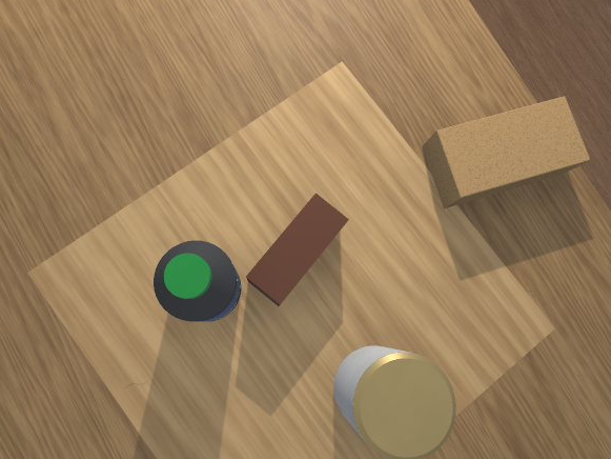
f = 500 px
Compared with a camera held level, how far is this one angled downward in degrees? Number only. 79
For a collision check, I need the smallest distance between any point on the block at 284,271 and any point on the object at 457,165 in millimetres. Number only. 105
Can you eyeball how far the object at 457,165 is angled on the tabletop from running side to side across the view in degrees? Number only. 17
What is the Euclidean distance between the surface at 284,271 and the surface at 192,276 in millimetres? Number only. 100
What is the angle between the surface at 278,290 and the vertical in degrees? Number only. 90
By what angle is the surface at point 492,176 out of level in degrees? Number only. 0
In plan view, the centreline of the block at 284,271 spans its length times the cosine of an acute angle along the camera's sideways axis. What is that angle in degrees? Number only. 51
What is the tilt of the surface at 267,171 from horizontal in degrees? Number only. 0
